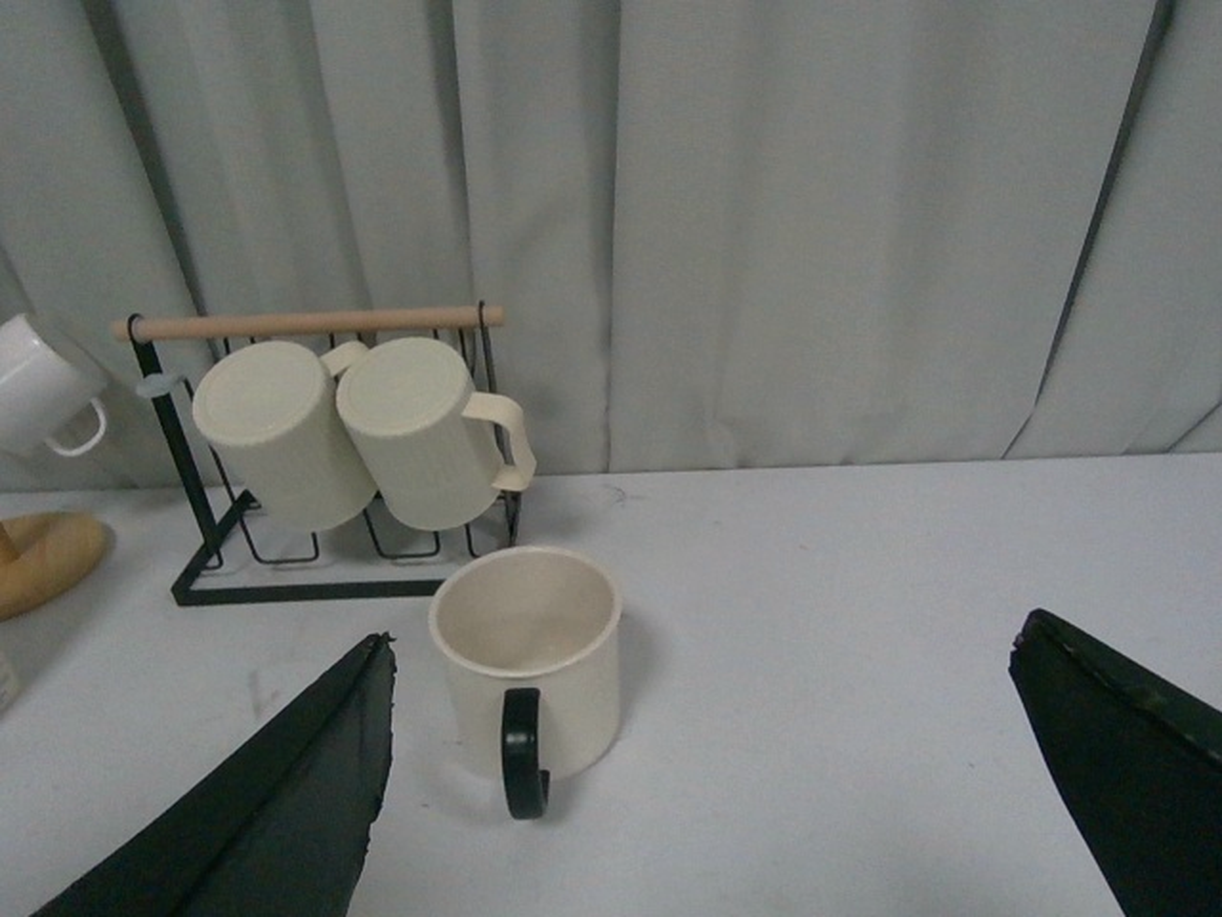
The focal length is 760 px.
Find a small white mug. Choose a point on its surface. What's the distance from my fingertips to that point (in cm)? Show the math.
Where the fingertips would meet: at (671, 638), depth ~ 10.0 cm
Small white mug: at (264, 402), depth ~ 41.3 cm
Forward = object depth - fingertip depth = 41.3 - 10.0 = 31.3 cm
Right of the fingertips ~ -19.7 cm
Down from the fingertips ~ -5.8 cm
Straight-line distance = sqrt(forward**2 + right**2 + down**2) = sqrt(31.3**2 + (-19.7)**2 + (-5.8)**2) = 37.4 cm
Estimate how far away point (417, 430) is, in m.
0.407
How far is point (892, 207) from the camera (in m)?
0.502
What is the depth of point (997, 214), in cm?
50.2
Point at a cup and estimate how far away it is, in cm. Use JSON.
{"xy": [524, 625], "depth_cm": 43.8}
